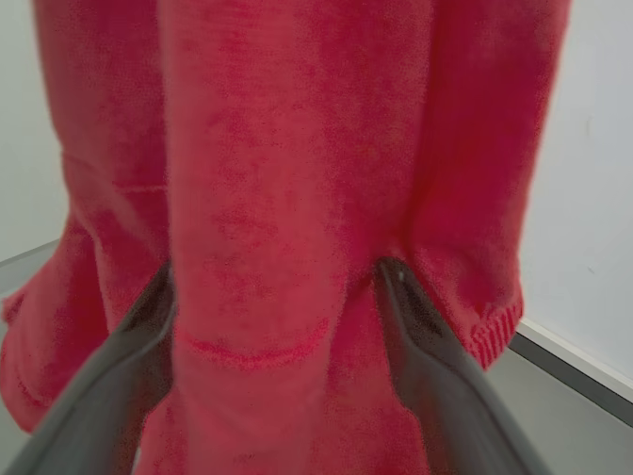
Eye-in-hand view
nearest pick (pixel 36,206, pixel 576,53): Pixel 576,53.
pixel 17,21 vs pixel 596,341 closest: Pixel 17,21.
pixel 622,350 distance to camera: 658 mm.
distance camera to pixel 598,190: 601 mm.
